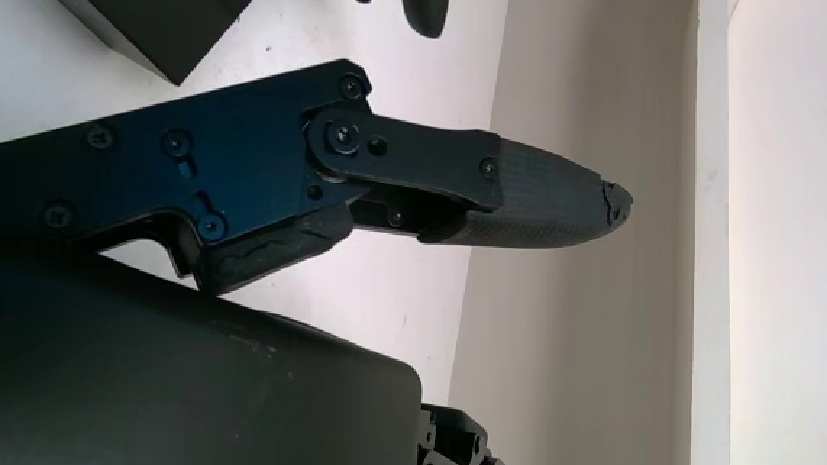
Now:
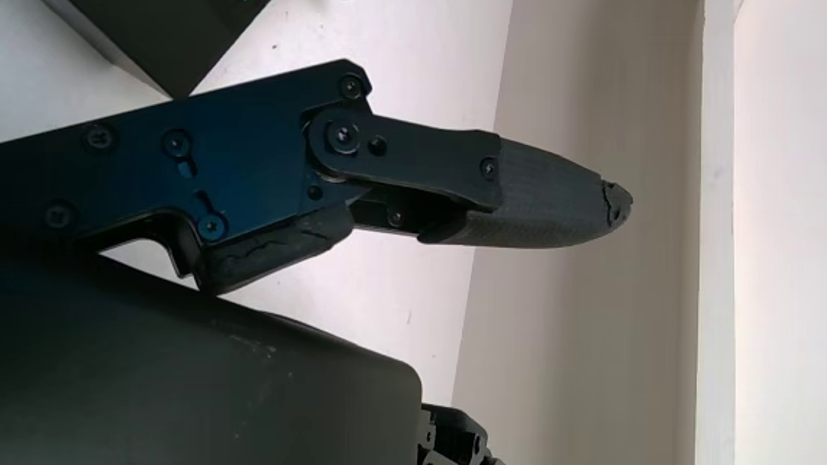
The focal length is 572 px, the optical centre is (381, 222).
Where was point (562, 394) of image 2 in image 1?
[559, 396]
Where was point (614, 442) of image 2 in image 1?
[611, 443]
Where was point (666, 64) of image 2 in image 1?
[662, 66]
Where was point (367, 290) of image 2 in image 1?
[363, 291]
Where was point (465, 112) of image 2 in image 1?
[461, 112]
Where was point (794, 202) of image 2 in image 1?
[789, 203]
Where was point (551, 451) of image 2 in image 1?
[547, 452]
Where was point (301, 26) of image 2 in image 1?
[298, 27]
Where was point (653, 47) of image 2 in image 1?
[649, 49]
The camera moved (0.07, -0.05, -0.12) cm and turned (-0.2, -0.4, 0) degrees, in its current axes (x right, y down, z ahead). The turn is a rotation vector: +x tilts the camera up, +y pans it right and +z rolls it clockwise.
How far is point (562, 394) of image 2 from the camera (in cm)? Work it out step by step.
Same point in image 1: (559, 396)
Lens distortion: small
With the camera's turn undone = (559, 396) rotated by (0.2, 0.4, 0) degrees = (563, 394)
Shift in x = 563 - 562 = 1 px, too small to triangulate
Depth by eye ≈ 75.5 cm
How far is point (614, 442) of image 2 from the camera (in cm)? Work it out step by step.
Same point in image 1: (611, 443)
Lens distortion: small
With the camera's turn undone = (611, 443) rotated by (0.2, 0.4, 0) degrees = (615, 441)
Shift in x = 615 - 614 = 1 px, too small to triangulate
Depth by eye ≈ 73.0 cm
